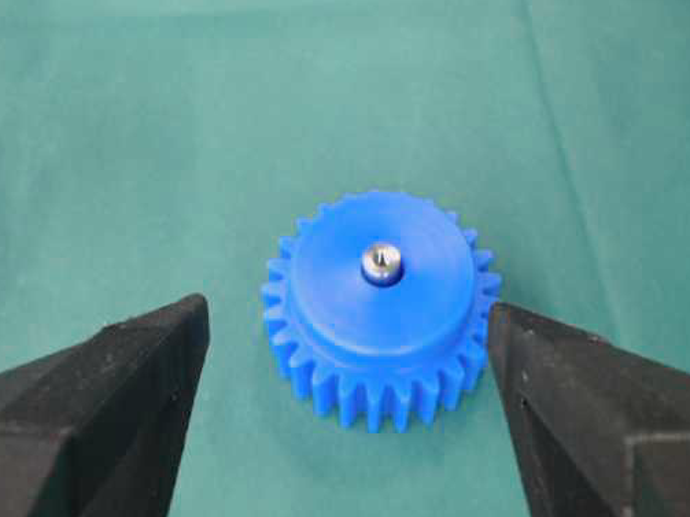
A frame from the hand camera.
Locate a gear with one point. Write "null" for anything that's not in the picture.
column 377, row 328
